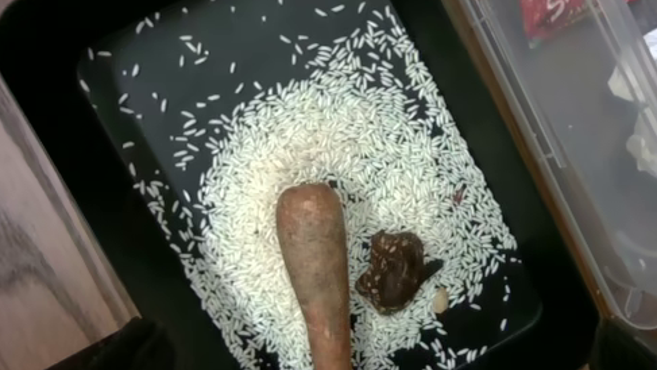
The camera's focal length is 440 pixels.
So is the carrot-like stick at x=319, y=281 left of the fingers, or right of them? left
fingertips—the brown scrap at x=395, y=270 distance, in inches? approximately 5.1 in
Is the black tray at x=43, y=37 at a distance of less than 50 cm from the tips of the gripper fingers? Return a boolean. true
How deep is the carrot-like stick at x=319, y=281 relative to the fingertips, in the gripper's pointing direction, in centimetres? approximately 9.8 cm
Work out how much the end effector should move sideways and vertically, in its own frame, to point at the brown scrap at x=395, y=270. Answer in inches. 0.3 in right, 2.6 in down
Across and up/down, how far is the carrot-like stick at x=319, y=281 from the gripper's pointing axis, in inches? 1.2 in left, 2.4 in down
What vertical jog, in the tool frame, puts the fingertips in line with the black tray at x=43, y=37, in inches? 1.8 in up
